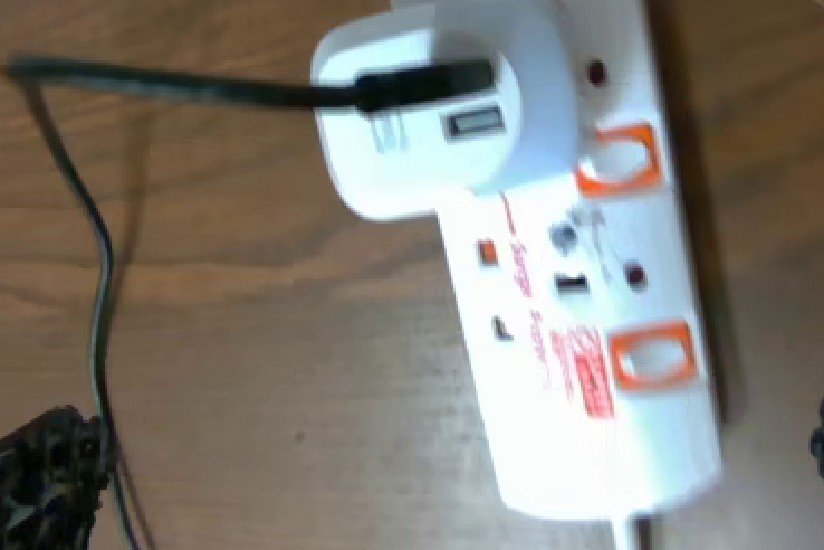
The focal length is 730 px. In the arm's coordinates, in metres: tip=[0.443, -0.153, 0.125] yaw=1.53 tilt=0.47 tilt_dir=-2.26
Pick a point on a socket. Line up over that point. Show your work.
Socket: pixel (592, 343)
Spot straight below the gripper: (584, 251)
Error right in the image ≈ 0.003 m
Error up in the image ≈ -0.025 m
Image right, in the arm's axes = (cos(yaw), sin(yaw)) = (cos(1.53), sin(1.53)) = (0.041, 0.999)
Image up, in the arm's axes = (-sin(yaw), cos(yaw)) = (-0.999, 0.041)
Move = error right * image right + error up * image up = 0.003 * (0.041, 0.999) + (-0.025) * (-0.999, 0.041) = (0.025, 0.002) m
New position = tip + move = (0.443, -0.153) + (0.025, 0.002) = (0.468, -0.151) m
Distance to move = sqrt(0.025^2 + 0.002^2) = 0.025 m
Already lined up (within 0.02 m)? 0.025 >= 0.02, so no
